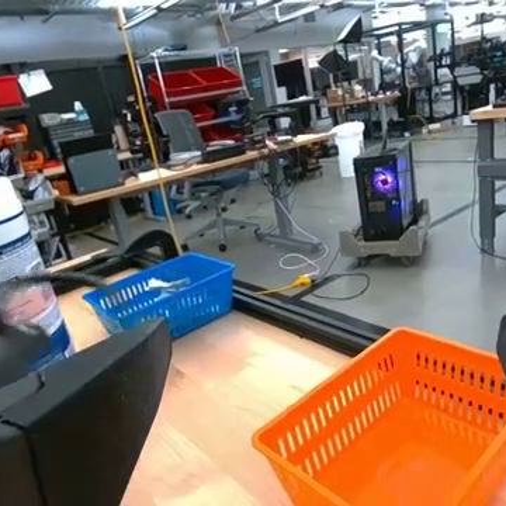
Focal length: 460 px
Does the blue tray @ x=194, y=309 have to move farther from or closer to the camera to get to the orange tray @ x=404, y=435?
a. farther
b. closer
b.
To get to the orange tray @ x=404, y=435 in this view, which way must the blue tray @ x=194, y=309 slide, left or right?
a. left
b. right
b.
In the photo, compared with the orange tray @ x=404, y=435, is the blue tray @ x=194, y=309 down or up?
a. down
b. up
b.
